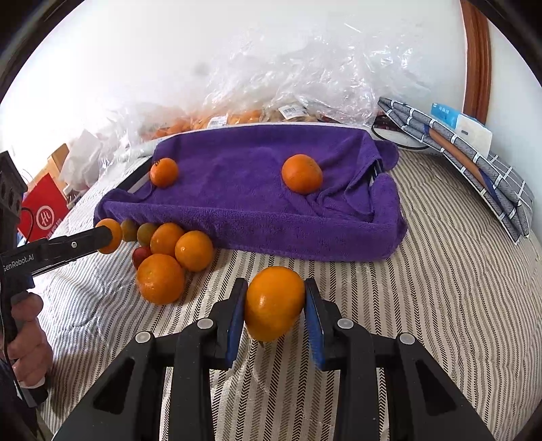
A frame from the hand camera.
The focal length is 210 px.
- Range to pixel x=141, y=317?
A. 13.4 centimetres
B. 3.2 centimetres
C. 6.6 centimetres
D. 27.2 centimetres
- A
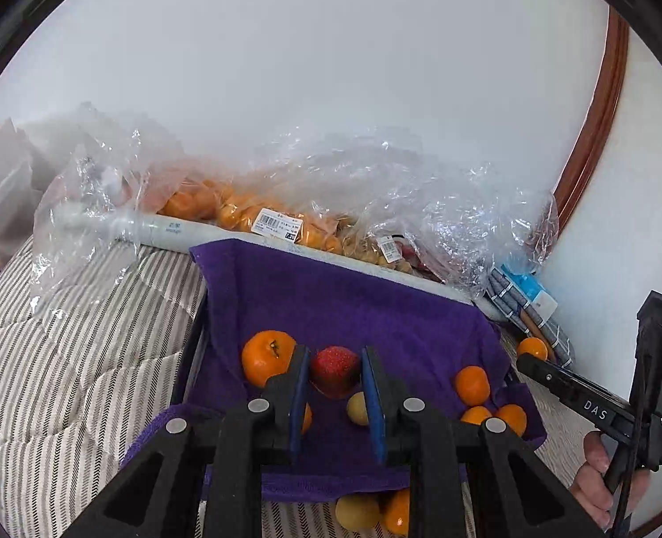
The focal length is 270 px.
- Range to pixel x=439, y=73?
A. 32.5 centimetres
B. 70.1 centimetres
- A
